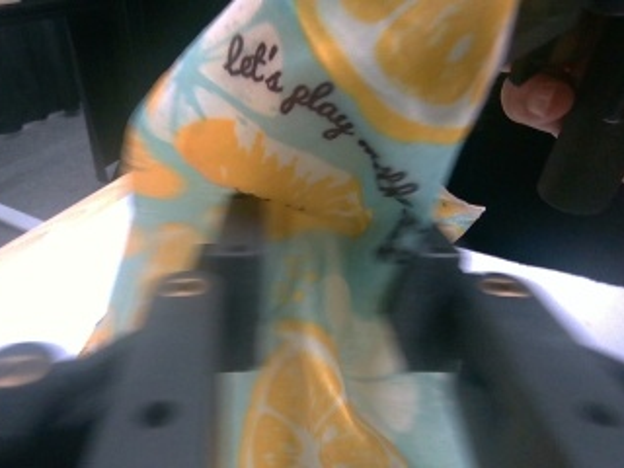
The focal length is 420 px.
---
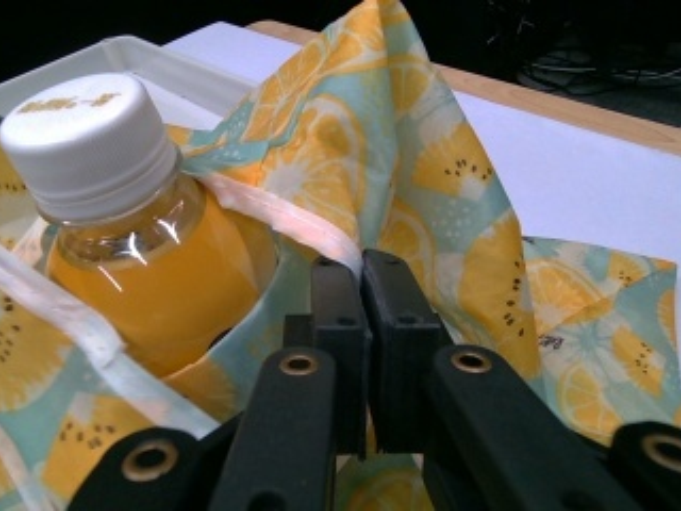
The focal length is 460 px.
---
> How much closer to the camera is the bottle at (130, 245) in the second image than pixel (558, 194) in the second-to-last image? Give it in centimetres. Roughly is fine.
5 cm.
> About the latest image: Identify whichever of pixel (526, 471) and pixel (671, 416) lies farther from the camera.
Pixel (671, 416).
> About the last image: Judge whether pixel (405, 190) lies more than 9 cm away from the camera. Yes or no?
Yes.
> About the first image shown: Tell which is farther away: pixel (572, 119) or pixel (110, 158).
Pixel (110, 158).
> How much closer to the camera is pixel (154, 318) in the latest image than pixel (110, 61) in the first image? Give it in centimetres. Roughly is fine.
116 cm.
